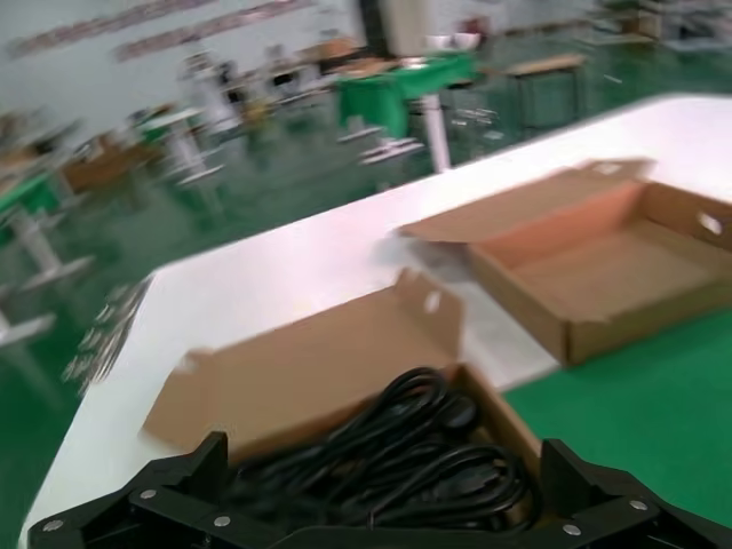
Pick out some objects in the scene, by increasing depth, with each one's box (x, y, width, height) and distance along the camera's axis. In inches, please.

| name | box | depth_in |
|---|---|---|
| black cable | [228, 367, 313, 166] | 12.4 |
| green cloth | [507, 311, 225, 215] | 12.9 |
| open cardboard box | [144, 271, 396, 204] | 16.6 |
| open cardboard box | [403, 161, 329, 204] | 19.4 |
| wooden stool | [506, 54, 80, 81] | 93.4 |
| green cloth | [336, 53, 140, 85] | 104.8 |
| open cardboard box | [334, 57, 63, 21] | 124.6 |
| open cardboard box | [315, 37, 42, 22] | 168.5 |
| green cloth | [142, 128, 27, 17] | 199.8 |

